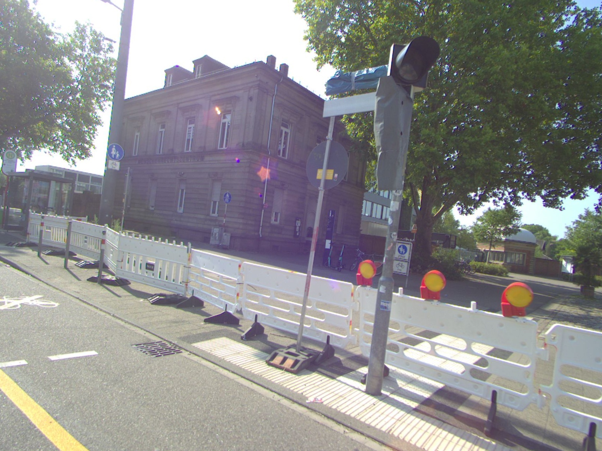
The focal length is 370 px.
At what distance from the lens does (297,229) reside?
2356cm

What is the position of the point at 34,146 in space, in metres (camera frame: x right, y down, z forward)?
(-24.89, -7.07, 33.64)

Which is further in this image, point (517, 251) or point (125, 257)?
point (517, 251)

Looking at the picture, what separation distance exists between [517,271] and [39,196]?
44.4m

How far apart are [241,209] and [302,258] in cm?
427

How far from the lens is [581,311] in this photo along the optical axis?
15.4m

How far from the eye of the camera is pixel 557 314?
44.1ft

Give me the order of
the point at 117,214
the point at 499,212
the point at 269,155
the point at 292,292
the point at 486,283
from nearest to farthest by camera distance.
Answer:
the point at 292,292, the point at 269,155, the point at 486,283, the point at 117,214, the point at 499,212

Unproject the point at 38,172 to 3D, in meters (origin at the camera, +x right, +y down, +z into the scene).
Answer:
(-12.27, -2.41, 16.88)

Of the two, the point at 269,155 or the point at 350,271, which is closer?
the point at 350,271

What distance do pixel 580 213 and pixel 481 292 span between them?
1304 inches

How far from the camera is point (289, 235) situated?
76.0ft

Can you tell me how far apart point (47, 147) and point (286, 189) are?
2724cm

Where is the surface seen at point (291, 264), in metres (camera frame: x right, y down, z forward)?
(-0.42, 1.71, 16.66)

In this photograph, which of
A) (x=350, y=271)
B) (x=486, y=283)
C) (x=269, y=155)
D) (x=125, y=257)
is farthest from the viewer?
(x=486, y=283)

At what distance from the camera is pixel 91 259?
35.0 ft

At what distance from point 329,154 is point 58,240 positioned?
12.1 metres

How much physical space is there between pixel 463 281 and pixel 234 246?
43.6 ft

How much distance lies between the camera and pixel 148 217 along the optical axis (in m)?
26.0

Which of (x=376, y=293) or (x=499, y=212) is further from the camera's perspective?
(x=499, y=212)

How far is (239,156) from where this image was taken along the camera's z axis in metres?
20.7

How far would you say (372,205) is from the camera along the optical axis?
203 ft

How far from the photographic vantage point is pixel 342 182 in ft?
15.0
